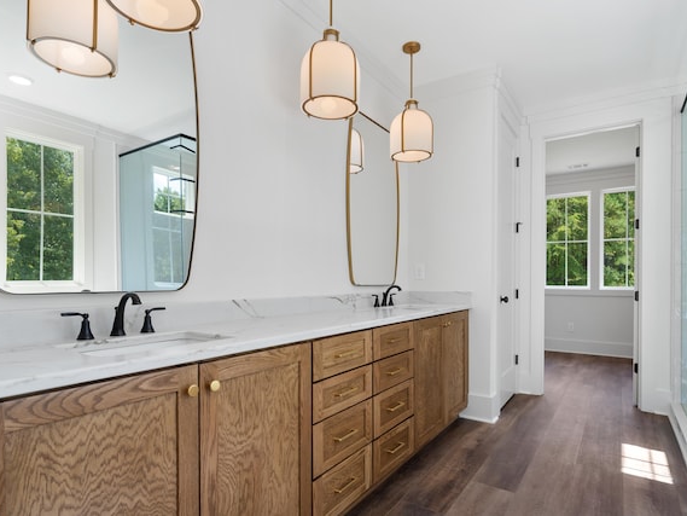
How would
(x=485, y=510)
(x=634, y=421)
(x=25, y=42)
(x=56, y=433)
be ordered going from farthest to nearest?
(x=634, y=421), (x=485, y=510), (x=25, y=42), (x=56, y=433)

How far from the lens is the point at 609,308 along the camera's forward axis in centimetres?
559

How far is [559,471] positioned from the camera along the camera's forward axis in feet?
7.51

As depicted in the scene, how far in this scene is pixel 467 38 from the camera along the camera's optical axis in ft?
9.08

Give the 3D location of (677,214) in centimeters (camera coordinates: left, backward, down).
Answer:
(-258, -322, -34)

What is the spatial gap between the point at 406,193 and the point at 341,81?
1773mm

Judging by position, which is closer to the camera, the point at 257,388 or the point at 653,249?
the point at 257,388

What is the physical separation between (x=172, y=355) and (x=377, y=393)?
1.13 meters

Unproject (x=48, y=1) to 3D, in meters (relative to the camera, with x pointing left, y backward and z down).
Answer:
(0.86, -1.25, -0.74)

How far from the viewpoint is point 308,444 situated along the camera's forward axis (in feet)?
5.13

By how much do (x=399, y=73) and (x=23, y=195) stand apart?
8.92 ft

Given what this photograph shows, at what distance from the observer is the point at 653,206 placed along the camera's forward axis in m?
3.33

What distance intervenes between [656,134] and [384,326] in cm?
295

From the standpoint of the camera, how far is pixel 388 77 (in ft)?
10.5

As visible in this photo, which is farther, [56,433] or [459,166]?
[459,166]

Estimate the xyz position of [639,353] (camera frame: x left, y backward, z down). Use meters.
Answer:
(-2.43, -3.42, 0.78)

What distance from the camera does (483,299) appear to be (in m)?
3.15

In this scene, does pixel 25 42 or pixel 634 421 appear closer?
pixel 25 42

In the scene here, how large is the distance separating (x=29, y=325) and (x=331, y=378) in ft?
3.32

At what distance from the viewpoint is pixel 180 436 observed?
3.68 ft

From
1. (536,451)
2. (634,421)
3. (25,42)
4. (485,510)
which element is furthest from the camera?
(634,421)

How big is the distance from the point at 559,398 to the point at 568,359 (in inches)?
77.0

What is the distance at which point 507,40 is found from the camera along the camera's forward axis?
279 centimetres
